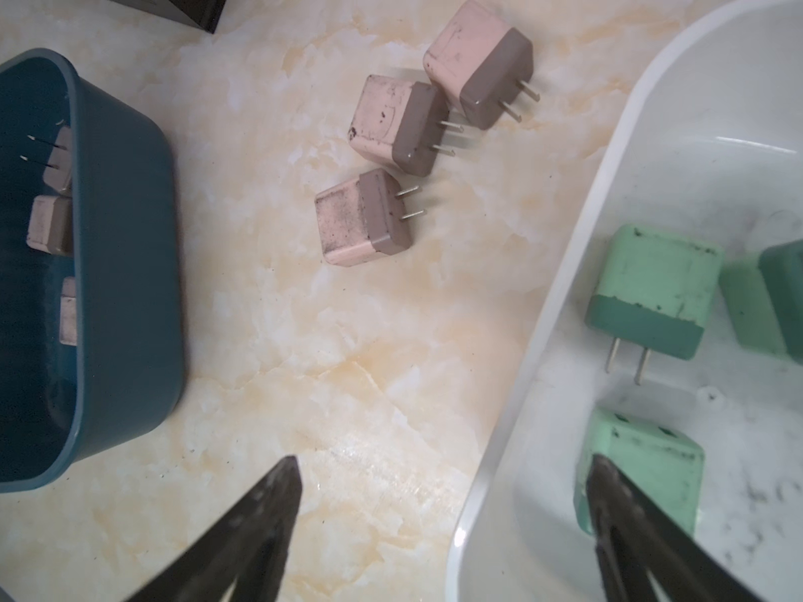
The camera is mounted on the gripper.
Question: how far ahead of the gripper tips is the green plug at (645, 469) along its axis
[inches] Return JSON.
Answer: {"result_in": 1.2}

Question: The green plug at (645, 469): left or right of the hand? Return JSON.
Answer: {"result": "right"}

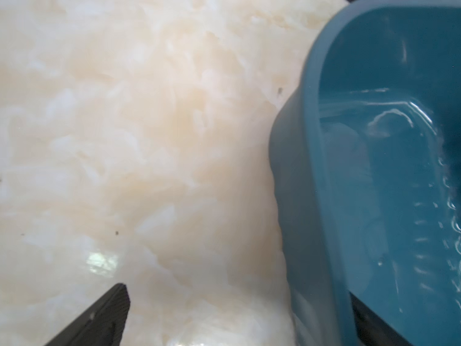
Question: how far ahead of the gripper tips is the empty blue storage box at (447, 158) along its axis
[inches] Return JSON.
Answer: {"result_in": 3.1}

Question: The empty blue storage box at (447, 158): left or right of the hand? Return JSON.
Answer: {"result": "right"}

